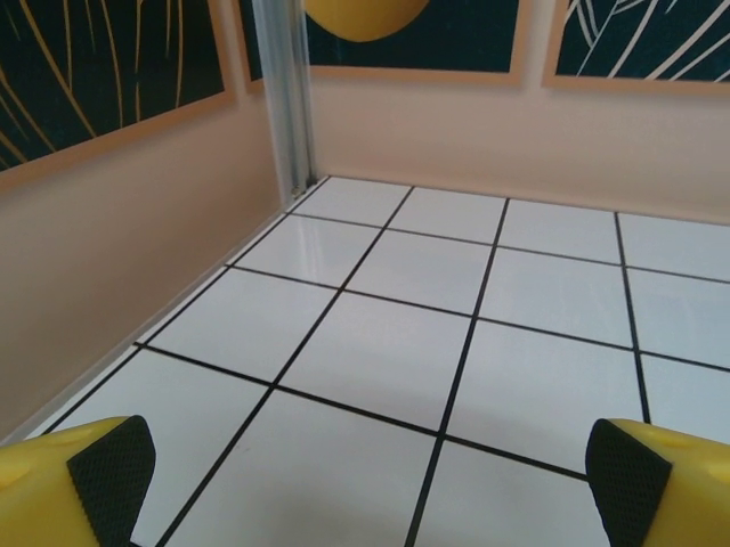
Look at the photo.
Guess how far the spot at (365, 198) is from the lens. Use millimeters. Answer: Around 469 mm.
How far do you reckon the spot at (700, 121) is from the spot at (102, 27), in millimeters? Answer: It's about 483 mm.
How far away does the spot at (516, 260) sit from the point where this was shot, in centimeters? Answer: The spot at (516, 260) sits about 36 cm away.
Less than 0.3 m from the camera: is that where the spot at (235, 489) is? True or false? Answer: true
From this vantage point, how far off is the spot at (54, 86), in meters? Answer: The camera is 0.28 m from the spot at (54, 86).
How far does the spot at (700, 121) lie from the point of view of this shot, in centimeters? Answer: About 39 cm.
